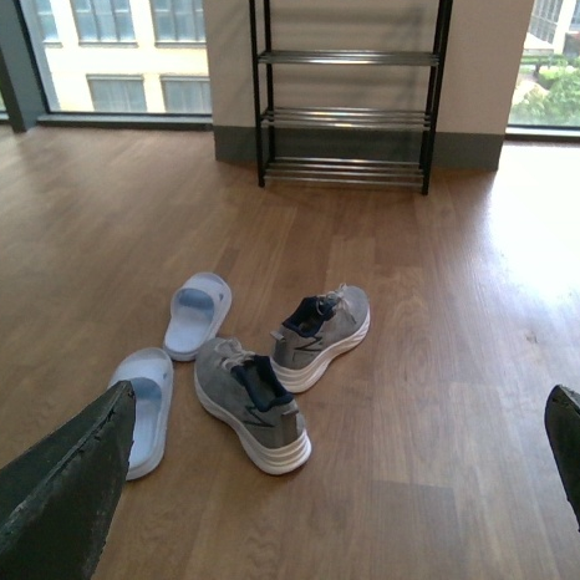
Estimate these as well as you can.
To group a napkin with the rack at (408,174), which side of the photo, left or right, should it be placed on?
right
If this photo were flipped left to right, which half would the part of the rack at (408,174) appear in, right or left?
left
